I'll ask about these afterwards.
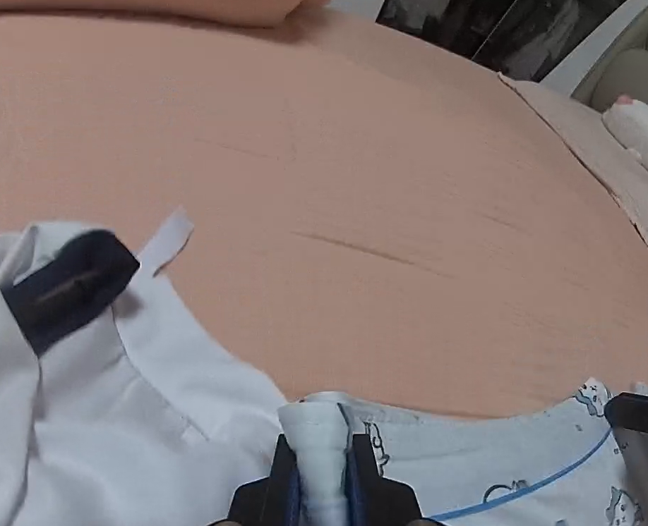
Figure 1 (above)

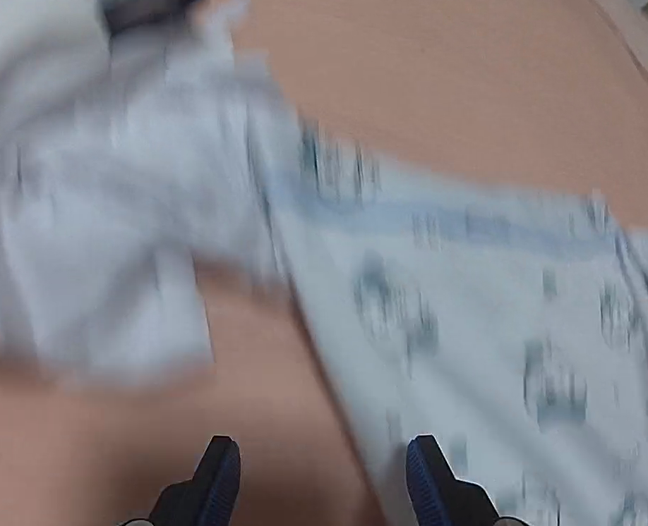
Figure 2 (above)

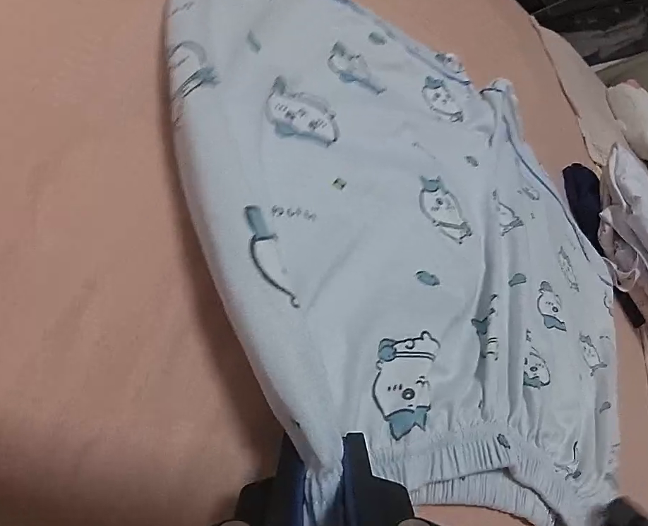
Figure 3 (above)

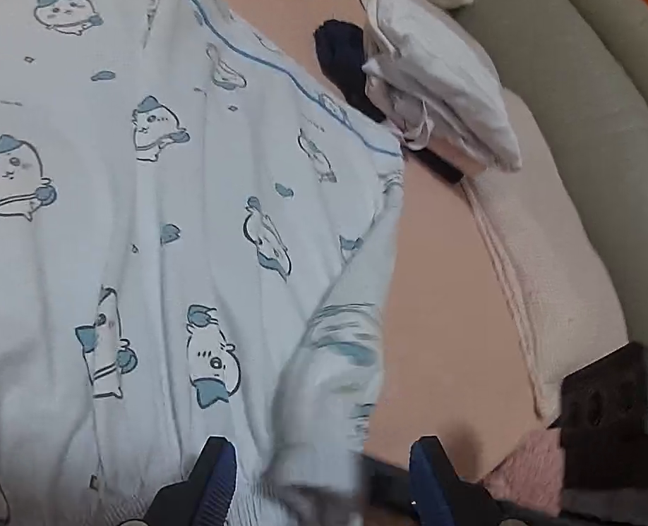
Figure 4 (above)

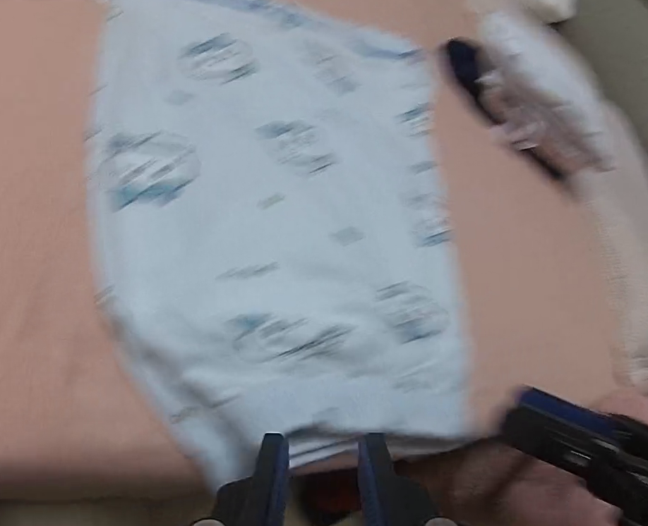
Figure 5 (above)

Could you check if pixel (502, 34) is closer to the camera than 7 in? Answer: no
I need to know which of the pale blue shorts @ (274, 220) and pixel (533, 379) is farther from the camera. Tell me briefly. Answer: It would be pixel (533, 379).
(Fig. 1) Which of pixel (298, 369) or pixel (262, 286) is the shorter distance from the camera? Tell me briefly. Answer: pixel (298, 369)
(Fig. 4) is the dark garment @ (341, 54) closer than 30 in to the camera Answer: yes
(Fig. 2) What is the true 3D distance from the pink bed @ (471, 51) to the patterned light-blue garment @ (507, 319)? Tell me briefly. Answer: About 9.6 in, straight-line.
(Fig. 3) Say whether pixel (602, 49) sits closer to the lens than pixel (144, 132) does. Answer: no
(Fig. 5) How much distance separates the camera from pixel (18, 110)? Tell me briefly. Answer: Somewhere near 6.3 in.
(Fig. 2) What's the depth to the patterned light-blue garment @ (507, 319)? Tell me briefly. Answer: Its depth is about 7.4 in.
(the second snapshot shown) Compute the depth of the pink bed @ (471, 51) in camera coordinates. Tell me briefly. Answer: I'd say 12.5 in.
